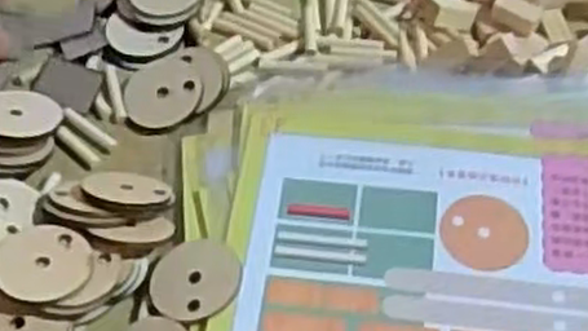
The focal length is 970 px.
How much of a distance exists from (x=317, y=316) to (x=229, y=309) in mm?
32

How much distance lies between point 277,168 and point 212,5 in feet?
0.34

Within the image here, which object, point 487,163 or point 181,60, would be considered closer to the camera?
point 487,163

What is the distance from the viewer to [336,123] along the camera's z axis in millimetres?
408

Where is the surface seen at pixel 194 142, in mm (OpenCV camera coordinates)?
(-42, -10, 409)

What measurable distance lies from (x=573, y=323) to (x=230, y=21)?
0.682 feet

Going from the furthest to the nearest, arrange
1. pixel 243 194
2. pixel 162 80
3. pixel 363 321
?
pixel 162 80, pixel 243 194, pixel 363 321

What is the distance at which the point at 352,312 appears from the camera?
1.161 feet

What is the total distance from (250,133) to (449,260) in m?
0.10

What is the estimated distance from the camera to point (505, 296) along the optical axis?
356 millimetres

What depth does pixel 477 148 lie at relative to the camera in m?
0.40

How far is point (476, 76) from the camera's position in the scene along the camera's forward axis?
0.43 metres

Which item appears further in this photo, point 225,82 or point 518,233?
point 225,82

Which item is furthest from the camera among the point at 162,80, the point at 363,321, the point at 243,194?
the point at 162,80

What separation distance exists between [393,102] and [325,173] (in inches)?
1.93

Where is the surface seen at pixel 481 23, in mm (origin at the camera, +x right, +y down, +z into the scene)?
(86, -65, 440)

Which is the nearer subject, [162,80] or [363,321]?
[363,321]

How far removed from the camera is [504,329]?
0.35 m

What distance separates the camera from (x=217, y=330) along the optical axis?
352 millimetres

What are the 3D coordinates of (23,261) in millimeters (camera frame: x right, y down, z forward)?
(-98, 35, 354)

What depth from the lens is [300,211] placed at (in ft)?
1.25

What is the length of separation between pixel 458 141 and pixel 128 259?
0.466 ft

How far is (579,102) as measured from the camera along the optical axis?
410 mm
